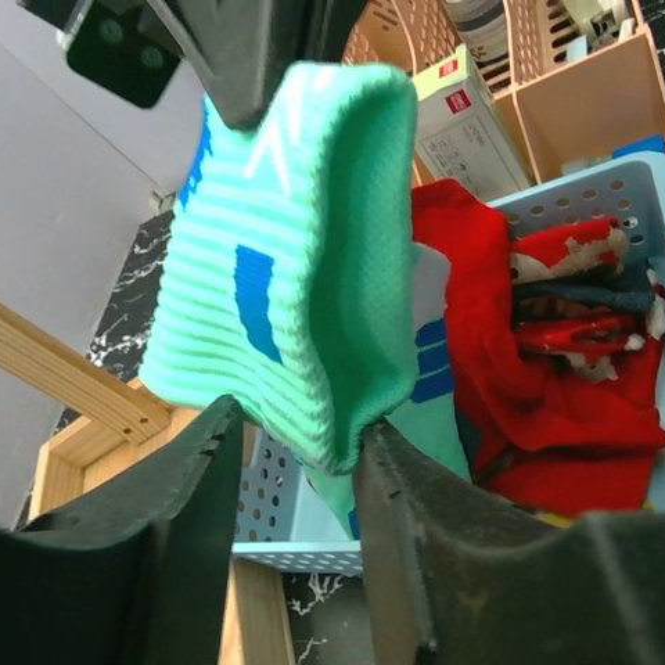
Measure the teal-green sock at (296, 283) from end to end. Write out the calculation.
Physical size ≈ 7.5 cm
Opposite edges: (265, 428), (345, 67)
Size in pixels = √((345 - 265)² + (428 - 67)²) = 370 px
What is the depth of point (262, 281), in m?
0.112
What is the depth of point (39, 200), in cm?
79.3
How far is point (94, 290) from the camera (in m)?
0.833
